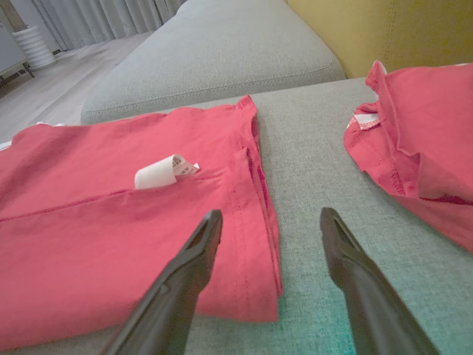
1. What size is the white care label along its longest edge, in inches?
1.4 inches.
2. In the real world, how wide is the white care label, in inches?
0.6 inches.
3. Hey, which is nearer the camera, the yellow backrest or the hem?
The hem.
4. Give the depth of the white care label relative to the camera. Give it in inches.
6.0 inches.
